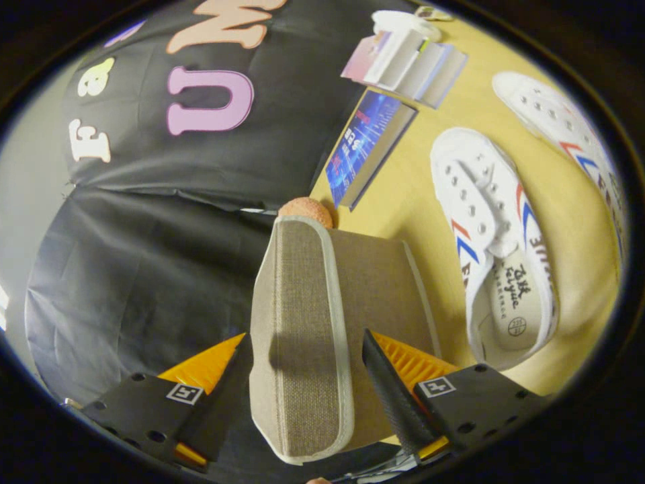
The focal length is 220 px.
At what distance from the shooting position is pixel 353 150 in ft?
1.32

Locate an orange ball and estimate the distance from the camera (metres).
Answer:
(307, 208), 0.509 metres

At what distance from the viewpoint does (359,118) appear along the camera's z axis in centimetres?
39.5

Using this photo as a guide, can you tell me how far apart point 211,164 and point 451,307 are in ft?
2.96

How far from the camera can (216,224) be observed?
2.650ft

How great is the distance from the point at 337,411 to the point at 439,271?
190 mm

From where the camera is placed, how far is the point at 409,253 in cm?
26.6

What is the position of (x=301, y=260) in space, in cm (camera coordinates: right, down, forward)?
(-1.7, 1.7, 18.0)

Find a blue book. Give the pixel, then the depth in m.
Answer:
(367, 144), 0.347 m

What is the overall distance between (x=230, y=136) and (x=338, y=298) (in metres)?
0.77

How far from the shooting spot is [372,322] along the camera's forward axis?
176mm

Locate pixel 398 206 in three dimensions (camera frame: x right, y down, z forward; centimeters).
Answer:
(11.4, -6.1, 31.3)

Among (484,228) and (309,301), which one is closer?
(484,228)

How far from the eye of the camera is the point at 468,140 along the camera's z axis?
149 mm

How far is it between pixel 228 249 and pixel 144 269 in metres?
0.35

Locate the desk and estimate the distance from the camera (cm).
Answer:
(411, 195), 28.9 cm

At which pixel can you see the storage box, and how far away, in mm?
[391,289], 211 mm

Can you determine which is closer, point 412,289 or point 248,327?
point 412,289

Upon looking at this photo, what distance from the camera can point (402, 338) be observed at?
0.580 ft

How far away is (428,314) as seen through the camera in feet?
0.69

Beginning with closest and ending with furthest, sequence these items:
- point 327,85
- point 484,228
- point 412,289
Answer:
point 484,228 → point 412,289 → point 327,85
